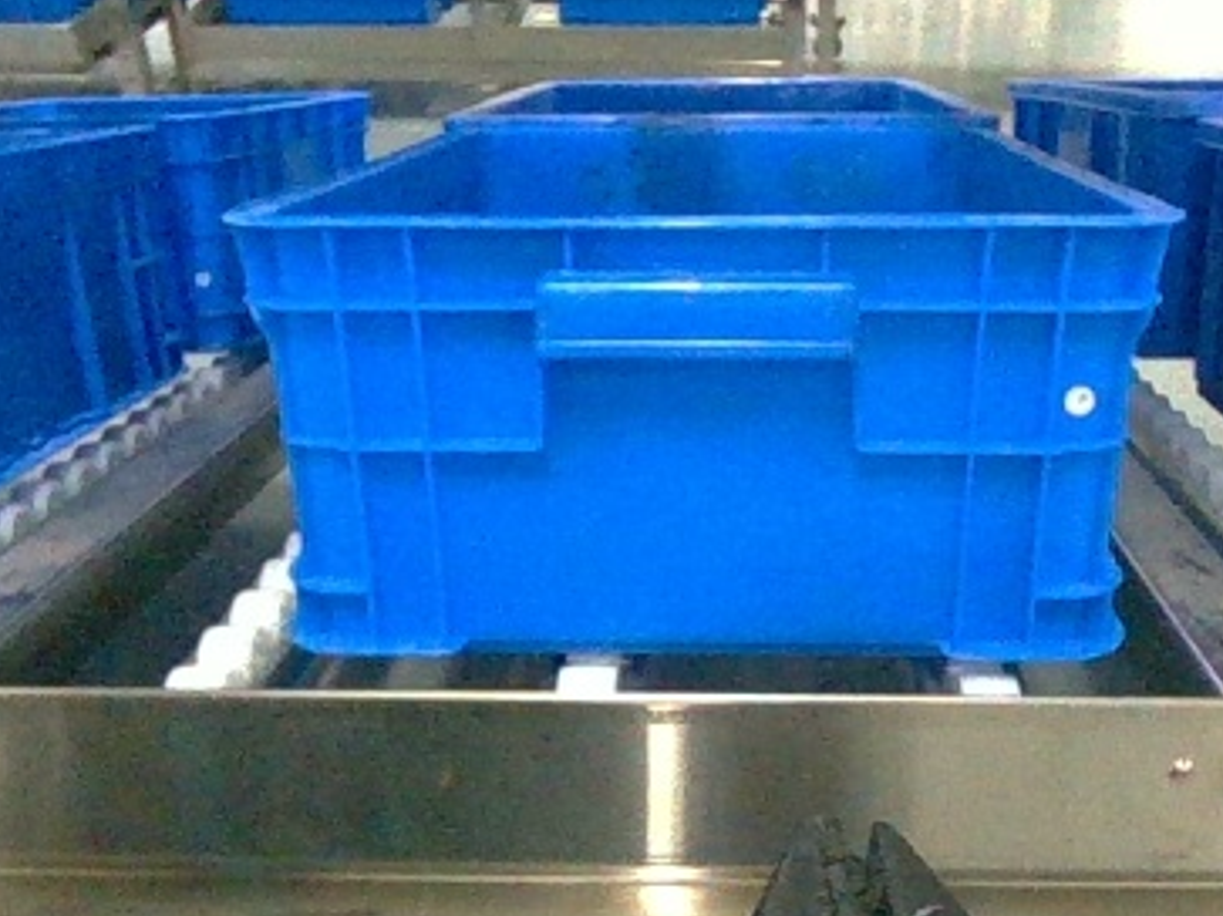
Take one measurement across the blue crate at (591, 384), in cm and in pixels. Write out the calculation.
Physical size ≈ 29.4 cm
Edge pixels: (280, 383), (1126, 388)
Apparent size = √((1126 - 280)² + (388 - 383)²) = 846 px
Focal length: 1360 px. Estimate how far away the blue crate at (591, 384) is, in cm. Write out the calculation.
Depth = focal length × physical size / apparent size = 1360 × 29.4 / 846 = 47.3 cm
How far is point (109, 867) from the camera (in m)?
0.45
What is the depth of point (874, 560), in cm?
49.5
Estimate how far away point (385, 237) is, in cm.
44.4
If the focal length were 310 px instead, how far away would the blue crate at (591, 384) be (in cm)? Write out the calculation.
Depth = focal length × physical size / apparent size = 310 × 29.4 / 846 = 10.8 cm
